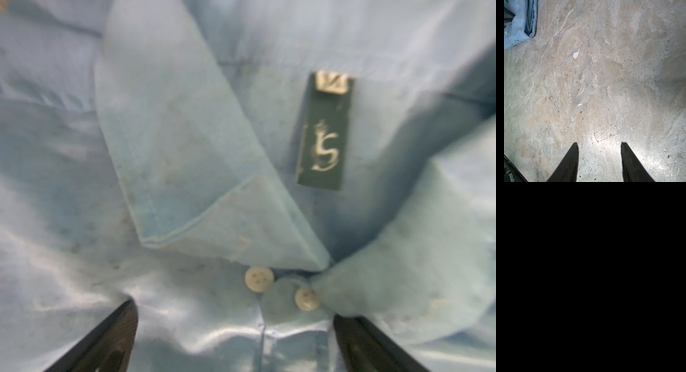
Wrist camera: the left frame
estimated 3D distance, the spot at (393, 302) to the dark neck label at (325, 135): 0.059 m.
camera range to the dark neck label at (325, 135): 0.080 m.
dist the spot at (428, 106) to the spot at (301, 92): 0.044 m.
